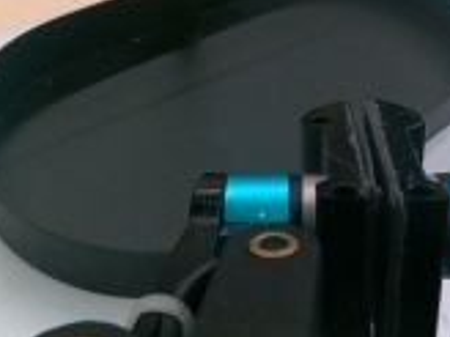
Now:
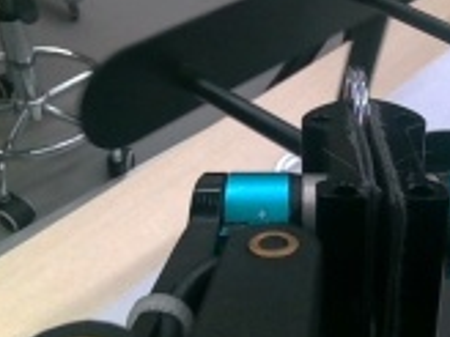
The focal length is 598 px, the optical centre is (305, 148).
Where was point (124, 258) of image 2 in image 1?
[27, 16]
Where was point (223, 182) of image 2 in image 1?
on the gripper
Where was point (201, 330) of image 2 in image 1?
on the gripper
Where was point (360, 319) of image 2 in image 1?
on the gripper
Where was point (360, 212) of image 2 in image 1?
on the gripper
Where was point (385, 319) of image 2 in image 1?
on the gripper
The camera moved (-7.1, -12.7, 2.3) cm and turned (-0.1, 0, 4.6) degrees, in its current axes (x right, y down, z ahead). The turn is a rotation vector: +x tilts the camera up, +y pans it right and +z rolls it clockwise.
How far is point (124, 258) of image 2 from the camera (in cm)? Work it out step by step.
Match in image 1: (27, 16)
Lens distortion: small
Corrected for the turn = (27, 16) rotated by (0.1, 0, -4.6) degrees = (17, 38)
Shift in y = 38 − 258 = -220 px
Pixels from centre = 38 − 148 = -110 px
Depth = (focal length × move down − pixels from centre × move ahead) ÷ shift = (598 × (-12.7) − (-110) × 2.3) ÷ (-220) = (-7594.6 − (-253)) ÷ (-220) = -7341.6 ÷ (-220) = 33.4 cm
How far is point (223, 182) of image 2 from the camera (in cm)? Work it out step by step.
Match in image 1: it moves with the camera, so can't triangulate
Estimated depth ≈ 9.2 cm
